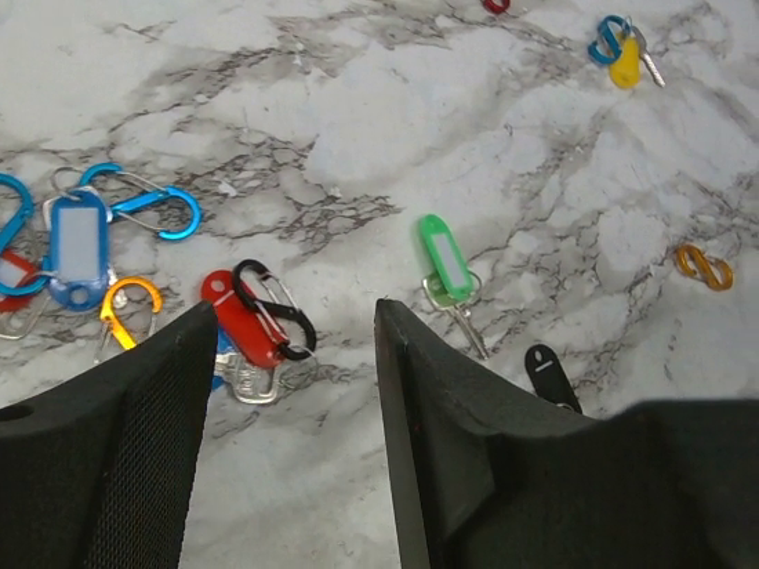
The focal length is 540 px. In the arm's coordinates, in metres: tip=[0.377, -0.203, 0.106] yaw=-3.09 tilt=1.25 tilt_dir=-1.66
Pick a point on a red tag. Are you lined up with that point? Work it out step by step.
Red tag: at (254, 337)
Where the gripper would land if lowered vertically: (224, 357)
Error right in the image ≈ 0.010 m
Error up in the image ≈ 0.007 m
Image right, in the arm's axes = (cos(yaw), sin(yaw)) = (cos(-3.09), sin(-3.09)) = (-0.999, -0.052)
Image up, in the arm's axes = (-sin(yaw), cos(yaw)) = (0.052, -0.999)
Move = error right * image right + error up * image up = 0.010 * (-0.999, -0.052) + 0.007 * (0.052, -0.999) = (-0.010, -0.008) m
Target = tip + move = (0.377, -0.203) + (-0.010, -0.008) = (0.367, -0.211) m
Distance to move = sqrt((-0.010)^2 + (-0.008)^2) = 0.013 m
Lined up (within 0.02 m)? 0.013 < 0.02, so yes
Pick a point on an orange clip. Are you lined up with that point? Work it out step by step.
Orange clip: at (690, 257)
Where the gripper would land if lowered vertically: (224, 357)
Error right in the image ≈ 0.317 m
Error up in the image ≈ 0.080 m
Image right, in the arm's axes = (cos(yaw), sin(yaw)) = (cos(-3.09), sin(-3.09)) = (-0.999, -0.052)
Image up, in the arm's axes = (-sin(yaw), cos(yaw)) = (0.052, -0.999)
Move = error right * image right + error up * image up = 0.317 * (-0.999, -0.052) + 0.080 * (0.052, -0.999) = (-0.313, -0.096) m
Target = tip + move = (0.377, -0.203) + (-0.313, -0.096) = (0.064, -0.299) m
Distance to move = sqrt((-0.313)^2 + (-0.096)^2) = 0.327 m
Lined up (within 0.02 m)? 0.327 >= 0.02, so no
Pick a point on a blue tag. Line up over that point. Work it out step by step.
Blue tag: at (79, 217)
Where the gripper would land if lowered vertically: (224, 357)
Error right in the image ≈ -0.064 m
Error up in the image ≈ 0.052 m
Image right, in the arm's axes = (cos(yaw), sin(yaw)) = (cos(-3.09), sin(-3.09)) = (-0.999, -0.052)
Image up, in the arm's axes = (-sin(yaw), cos(yaw)) = (0.052, -0.999)
Move = error right * image right + error up * image up = -0.064 * (-0.999, -0.052) + 0.052 * (0.052, -0.999) = (0.067, -0.049) m
Target = tip + move = (0.377, -0.203) + (0.067, -0.049) = (0.444, -0.252) m
Distance to move = sqrt(0.067^2 + (-0.049)^2) = 0.083 m
Lined up before moving (within 0.02 m)? 0.083 >= 0.02, so no
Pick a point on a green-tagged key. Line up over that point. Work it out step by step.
Green-tagged key: at (450, 264)
Where the gripper would land if lowered vertically: (224, 357)
Error right in the image ≈ 0.113 m
Error up in the image ≈ 0.051 m
Image right, in the arm's axes = (cos(yaw), sin(yaw)) = (cos(-3.09), sin(-3.09)) = (-0.999, -0.052)
Image up, in the arm's axes = (-sin(yaw), cos(yaw)) = (0.052, -0.999)
Move = error right * image right + error up * image up = 0.113 * (-0.999, -0.052) + 0.051 * (0.052, -0.999) = (-0.110, -0.057) m
Target = tip + move = (0.377, -0.203) + (-0.110, -0.057) = (0.267, -0.260) m
Distance to move = sqrt((-0.110)^2 + (-0.057)^2) = 0.124 m
Lined up before moving (within 0.02 m)? 0.124 >= 0.02, so no
